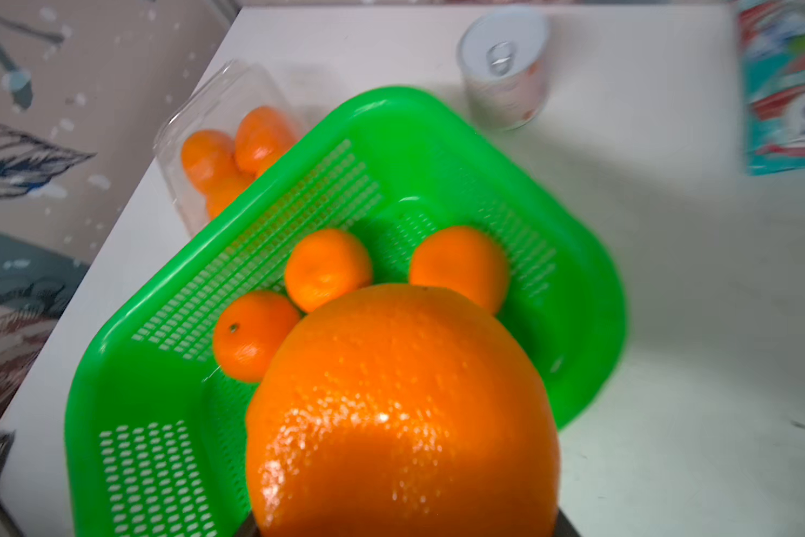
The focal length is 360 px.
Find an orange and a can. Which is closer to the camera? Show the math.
Orange: at (402, 444), depth ≈ 6.7 cm
Can: at (503, 43), depth ≈ 30.9 cm
Comparison: 6.7 < 30.9
Closer to the camera: orange
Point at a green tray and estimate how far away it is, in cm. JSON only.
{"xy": [391, 174], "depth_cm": 33.4}
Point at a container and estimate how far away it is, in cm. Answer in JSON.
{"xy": [215, 97], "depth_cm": 40.4}
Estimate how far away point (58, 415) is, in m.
0.44
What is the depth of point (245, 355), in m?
0.29
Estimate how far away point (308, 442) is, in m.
0.07
